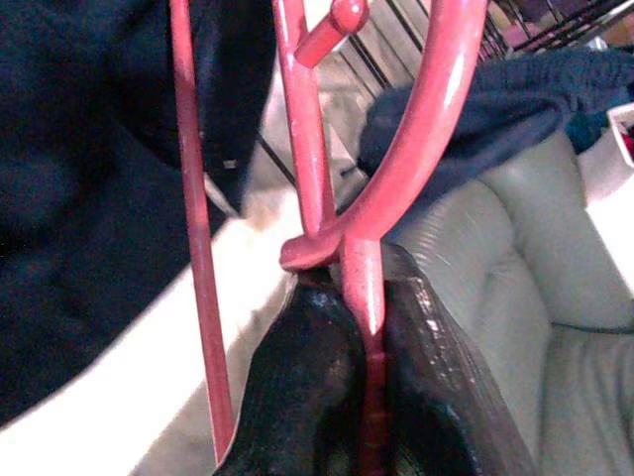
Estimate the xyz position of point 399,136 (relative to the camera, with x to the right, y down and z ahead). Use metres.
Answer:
(0.013, -0.015, 0.062)

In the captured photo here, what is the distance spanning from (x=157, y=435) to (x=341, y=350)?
758mm

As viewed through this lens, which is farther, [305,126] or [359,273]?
[305,126]

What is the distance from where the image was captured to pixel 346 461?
0.199 ft

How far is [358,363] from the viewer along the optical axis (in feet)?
0.204

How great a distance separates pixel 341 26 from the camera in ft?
0.274

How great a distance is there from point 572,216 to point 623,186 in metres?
0.118

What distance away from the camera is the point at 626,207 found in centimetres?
84.2

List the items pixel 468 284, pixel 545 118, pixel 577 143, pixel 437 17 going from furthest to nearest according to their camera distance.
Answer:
pixel 577 143
pixel 468 284
pixel 545 118
pixel 437 17

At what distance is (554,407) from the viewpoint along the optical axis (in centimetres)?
80.4

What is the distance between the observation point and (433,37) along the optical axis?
0.194 feet

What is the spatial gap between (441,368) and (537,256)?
3.171ft

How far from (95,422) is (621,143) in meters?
1.190

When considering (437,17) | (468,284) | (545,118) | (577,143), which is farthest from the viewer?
(577,143)

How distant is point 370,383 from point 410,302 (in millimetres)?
15

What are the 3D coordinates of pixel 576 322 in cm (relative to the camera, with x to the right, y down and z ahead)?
(60.9, 20.9, 92.4)

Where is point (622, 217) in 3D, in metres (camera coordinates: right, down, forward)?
(0.665, -0.034, 0.855)

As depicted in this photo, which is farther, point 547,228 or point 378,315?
point 547,228

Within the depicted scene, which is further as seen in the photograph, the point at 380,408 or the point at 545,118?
the point at 545,118

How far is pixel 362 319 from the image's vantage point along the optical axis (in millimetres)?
66

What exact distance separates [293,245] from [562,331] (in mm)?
1054

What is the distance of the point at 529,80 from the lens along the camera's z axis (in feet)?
1.169

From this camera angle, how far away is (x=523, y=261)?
2.946 ft
